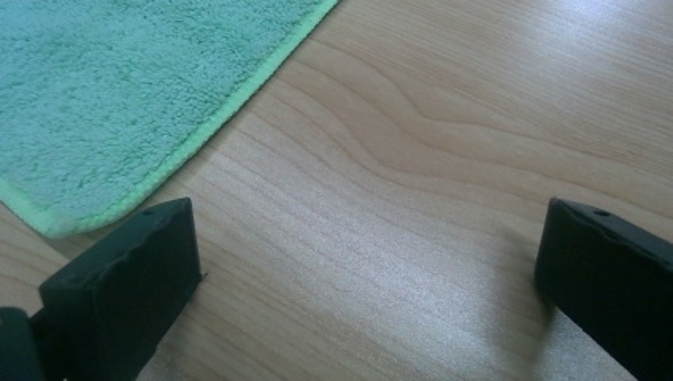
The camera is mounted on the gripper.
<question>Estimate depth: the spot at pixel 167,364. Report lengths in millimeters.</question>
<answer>Depth: 86 mm.</answer>
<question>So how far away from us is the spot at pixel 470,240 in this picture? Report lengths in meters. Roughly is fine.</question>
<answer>The spot at pixel 470,240 sits about 0.10 m away.</answer>
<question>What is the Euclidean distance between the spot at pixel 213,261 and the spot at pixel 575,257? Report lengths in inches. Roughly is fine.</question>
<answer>4 in or so.</answer>
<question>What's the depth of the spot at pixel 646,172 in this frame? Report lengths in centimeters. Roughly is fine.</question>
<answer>Maybe 11 cm.</answer>
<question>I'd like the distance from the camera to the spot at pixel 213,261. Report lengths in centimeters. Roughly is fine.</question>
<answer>About 10 cm.</answer>
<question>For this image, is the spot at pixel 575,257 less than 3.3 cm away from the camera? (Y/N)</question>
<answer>N</answer>
